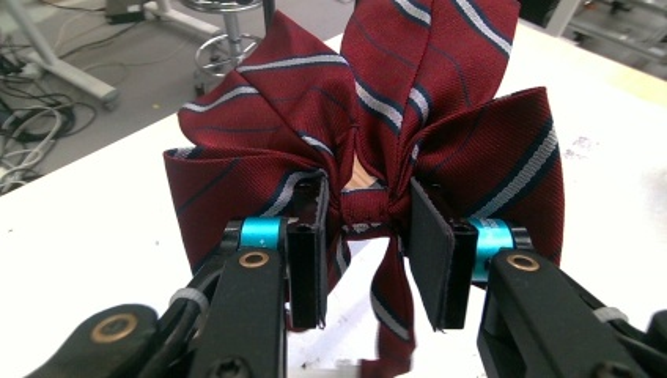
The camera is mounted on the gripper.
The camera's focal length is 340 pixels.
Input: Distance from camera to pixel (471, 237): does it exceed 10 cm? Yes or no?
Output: No
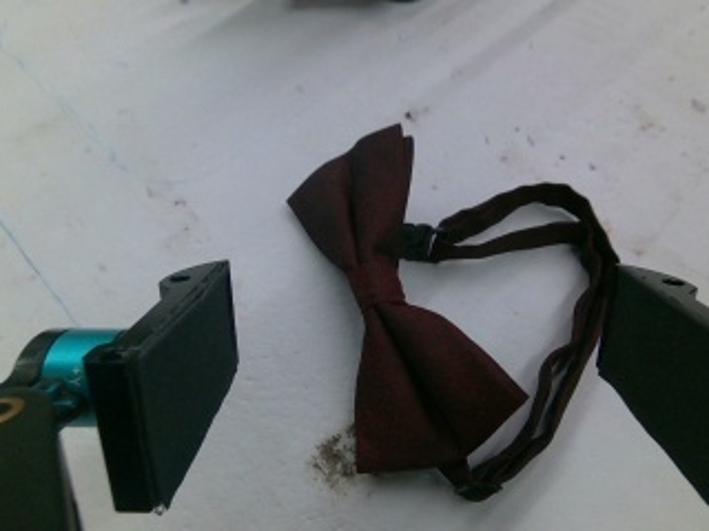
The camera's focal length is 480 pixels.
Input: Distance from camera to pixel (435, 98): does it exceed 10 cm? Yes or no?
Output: Yes
